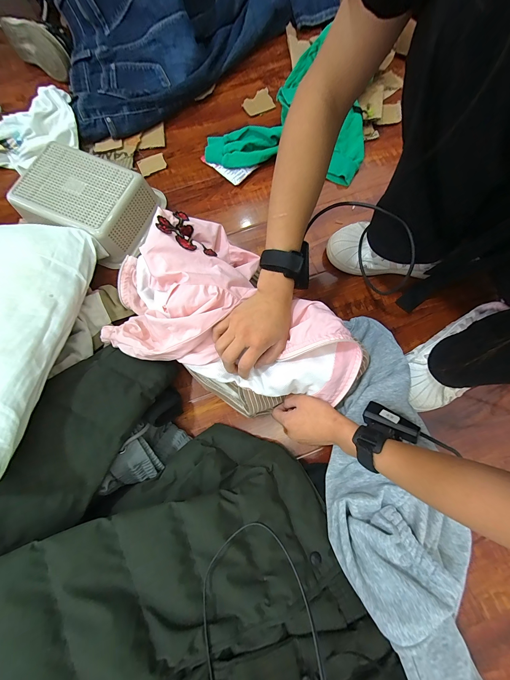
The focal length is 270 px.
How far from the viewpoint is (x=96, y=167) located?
500mm

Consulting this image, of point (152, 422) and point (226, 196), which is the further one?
point (226, 196)

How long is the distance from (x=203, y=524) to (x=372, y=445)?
0.218 m

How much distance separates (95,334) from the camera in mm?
475

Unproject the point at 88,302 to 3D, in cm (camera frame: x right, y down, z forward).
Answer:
(-30.0, -6.7, 47.8)

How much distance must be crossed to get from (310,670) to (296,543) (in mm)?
111

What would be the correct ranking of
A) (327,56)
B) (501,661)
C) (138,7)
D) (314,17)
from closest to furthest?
1. (327,56)
2. (501,661)
3. (138,7)
4. (314,17)

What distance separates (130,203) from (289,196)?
0.334 m

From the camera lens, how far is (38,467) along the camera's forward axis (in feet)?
1.007

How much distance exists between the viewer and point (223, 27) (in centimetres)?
65.6

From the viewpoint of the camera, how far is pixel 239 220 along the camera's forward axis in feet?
1.836

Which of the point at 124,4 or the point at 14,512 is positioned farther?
the point at 124,4

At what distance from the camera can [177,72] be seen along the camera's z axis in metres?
0.593

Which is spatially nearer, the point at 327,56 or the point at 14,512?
the point at 327,56

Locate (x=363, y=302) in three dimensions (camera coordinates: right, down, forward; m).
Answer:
(0.207, -0.072, 0.509)

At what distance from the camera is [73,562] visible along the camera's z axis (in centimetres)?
26.9

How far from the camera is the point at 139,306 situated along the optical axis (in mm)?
484

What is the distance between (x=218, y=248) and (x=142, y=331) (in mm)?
192

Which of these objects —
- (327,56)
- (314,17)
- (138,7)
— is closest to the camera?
(327,56)

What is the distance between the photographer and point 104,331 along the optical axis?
42.6cm

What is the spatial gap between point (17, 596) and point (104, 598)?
0.255 ft

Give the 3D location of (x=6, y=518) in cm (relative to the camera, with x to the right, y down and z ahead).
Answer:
(-27.3, 19.6, 29.2)

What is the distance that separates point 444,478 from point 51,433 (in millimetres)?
436
